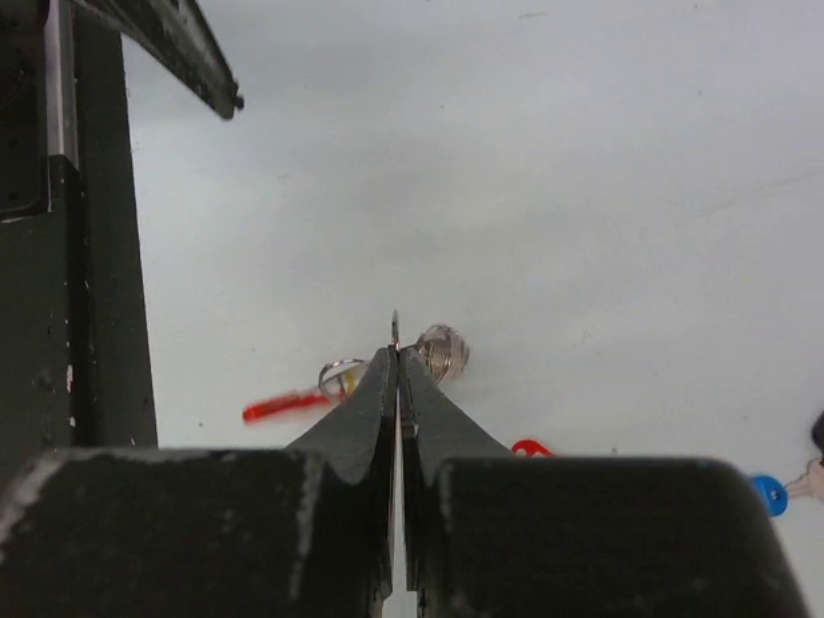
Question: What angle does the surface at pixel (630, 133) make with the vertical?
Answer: 90°

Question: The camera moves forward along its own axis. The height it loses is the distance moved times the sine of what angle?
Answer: 70°

